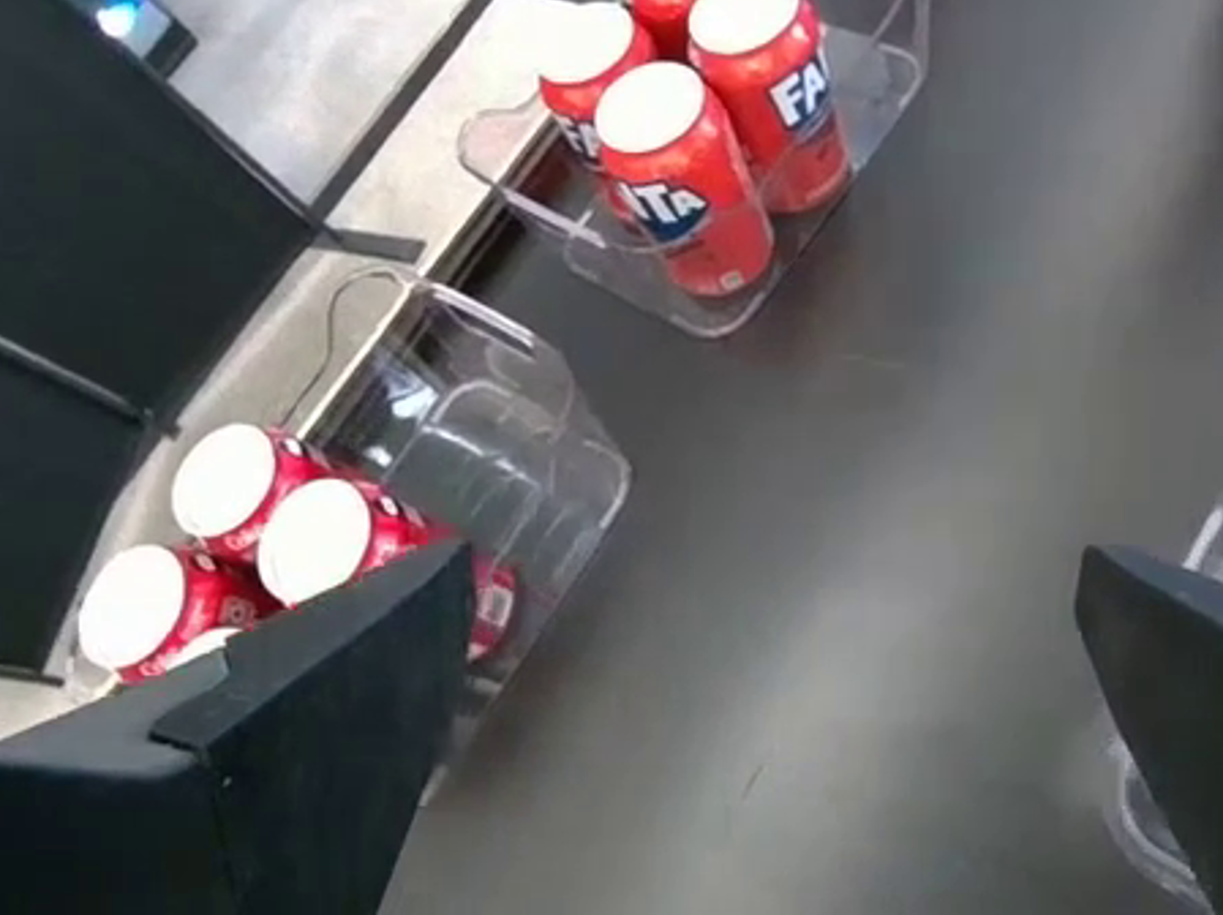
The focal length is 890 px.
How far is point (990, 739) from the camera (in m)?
0.387
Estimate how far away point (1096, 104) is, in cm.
49.8
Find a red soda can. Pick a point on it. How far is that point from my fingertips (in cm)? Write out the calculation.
Where the fingertips would meet: at (779, 587), depth: about 11.0 cm
Red soda can: at (668, 140), depth: about 41.1 cm
Forward = object depth - fingertip depth = 41.1 - 11.0 = 30.1 cm
Right of the fingertips: about -2.4 cm
Down from the fingertips: about -15.6 cm
Straight-line distance = sqrt(forward^2 + right^2 + down^2) = sqrt(30.1^2 + (-2.4)^2 + (-15.6)^2) = 34.0 cm
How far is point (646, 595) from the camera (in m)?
0.465
